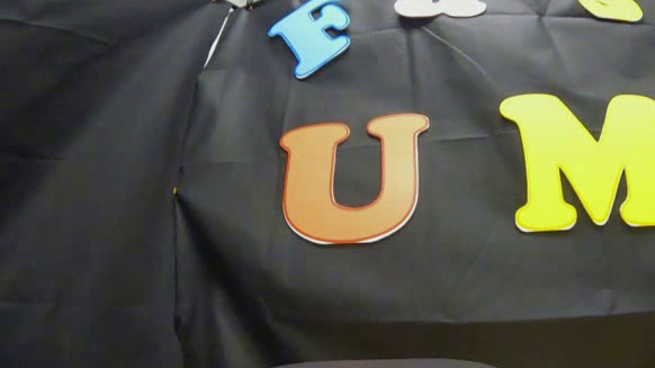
Is the point at (335, 334) further back in the scene than the point at (347, 70)? (yes/no)
No.
Identify whichever of the point at (337, 108) and the point at (625, 80) lies farther from the camera. Reply in plain English.
the point at (337, 108)
Tell me how far into the scene the point at (595, 252) sits, measured from the camera. Answer in centimetres. Reply in plain English.
Approximately 46.9 cm.
